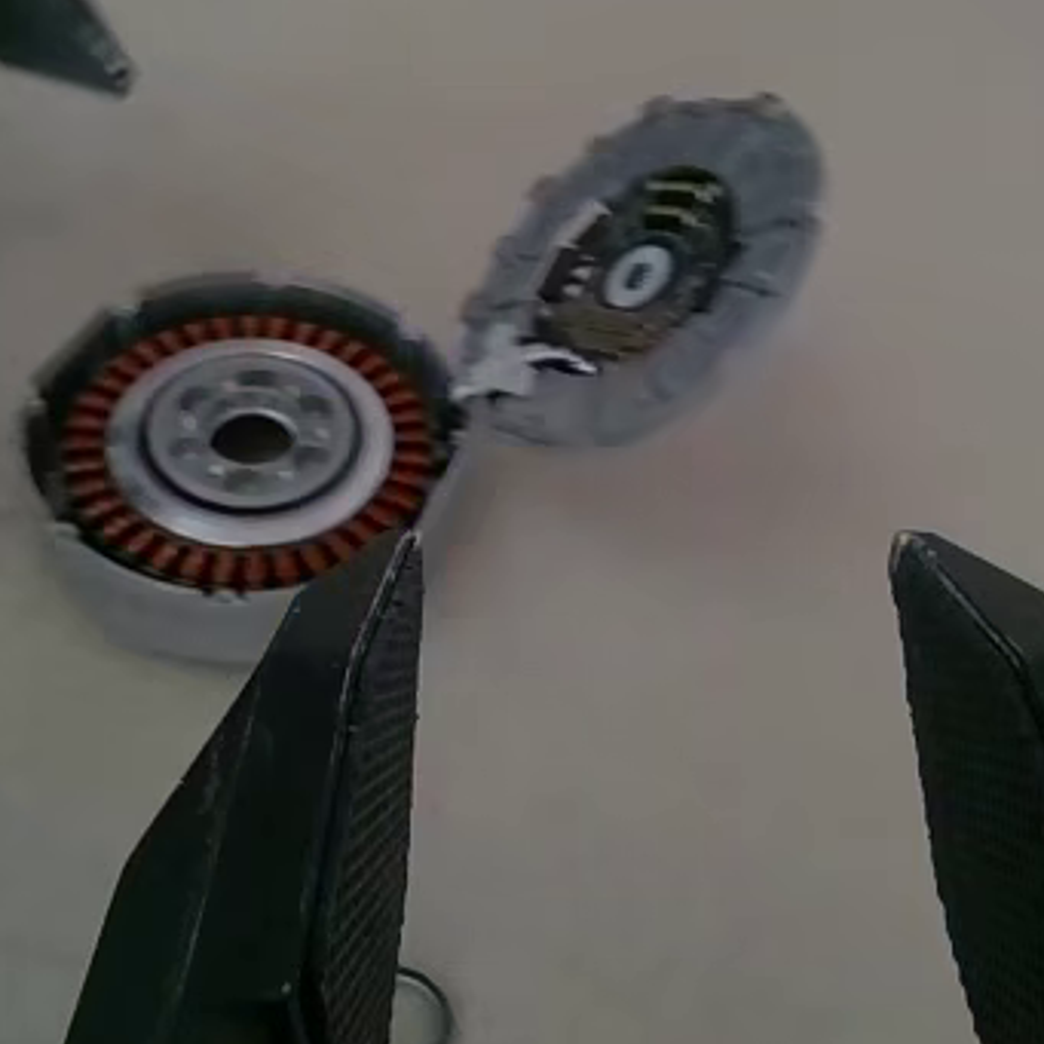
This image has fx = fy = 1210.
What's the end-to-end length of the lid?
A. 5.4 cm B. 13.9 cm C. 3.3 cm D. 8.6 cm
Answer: D. 8.6 cm
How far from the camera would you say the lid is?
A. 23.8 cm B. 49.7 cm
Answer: A. 23.8 cm
